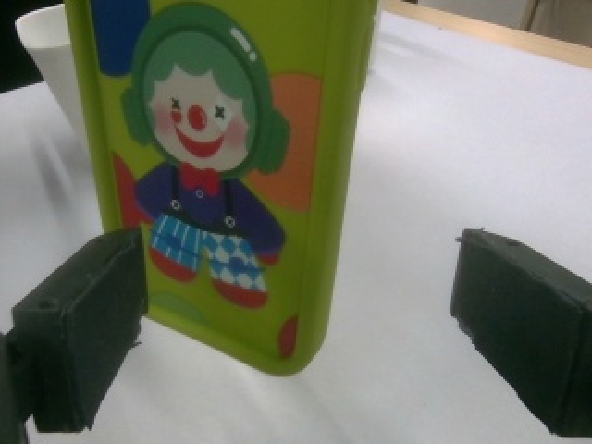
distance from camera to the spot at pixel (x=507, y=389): 16.5 cm.
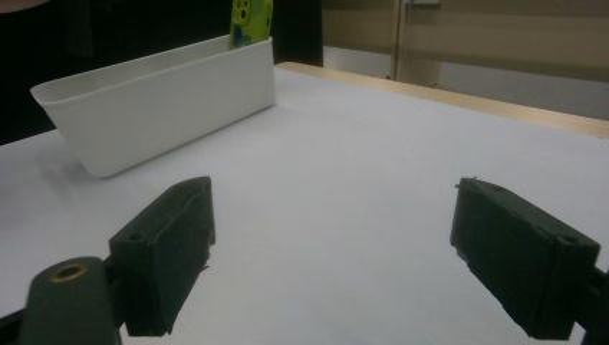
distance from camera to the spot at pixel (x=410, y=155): 32.9 cm.
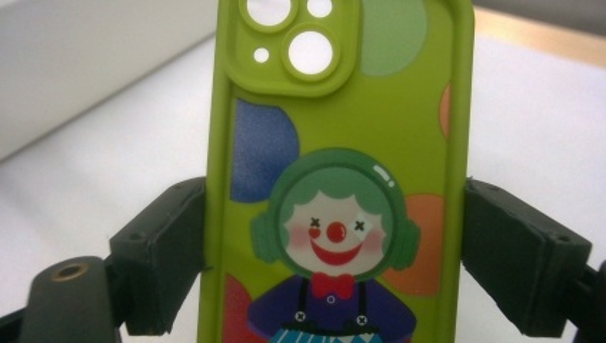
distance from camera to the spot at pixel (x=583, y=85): 25.7 cm.
